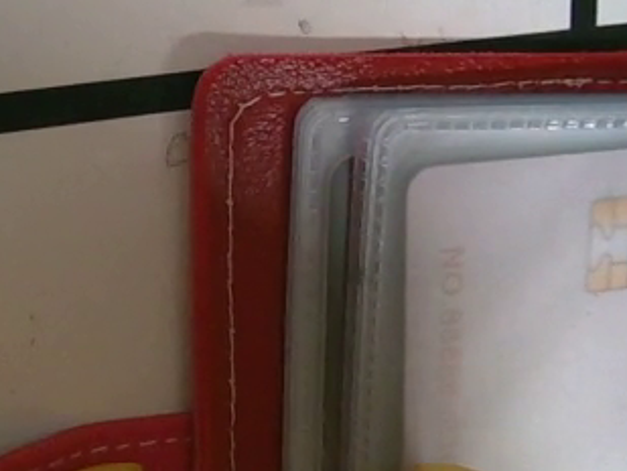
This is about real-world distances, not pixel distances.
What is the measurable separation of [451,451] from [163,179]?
0.046 meters

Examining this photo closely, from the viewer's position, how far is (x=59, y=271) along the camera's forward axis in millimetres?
84

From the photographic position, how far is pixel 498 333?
94mm

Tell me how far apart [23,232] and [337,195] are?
3.3 centimetres

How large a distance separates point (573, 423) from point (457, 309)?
0.077 ft

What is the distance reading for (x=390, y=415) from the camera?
0.094 metres

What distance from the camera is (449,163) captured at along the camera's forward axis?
88 mm

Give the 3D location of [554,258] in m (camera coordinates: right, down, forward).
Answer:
(0.028, 0.003, 0.094)

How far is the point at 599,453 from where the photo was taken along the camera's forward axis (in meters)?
0.104

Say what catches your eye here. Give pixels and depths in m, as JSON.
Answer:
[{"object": "white VIP credit card", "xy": [573, 327], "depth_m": 0.098}]

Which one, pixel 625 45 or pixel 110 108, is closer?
pixel 110 108

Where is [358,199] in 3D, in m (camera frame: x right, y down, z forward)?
(0.005, -0.004, 0.088)

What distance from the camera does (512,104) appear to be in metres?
0.091

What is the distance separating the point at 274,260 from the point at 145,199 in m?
0.016

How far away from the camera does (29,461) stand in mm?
87

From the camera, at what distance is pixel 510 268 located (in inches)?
3.65
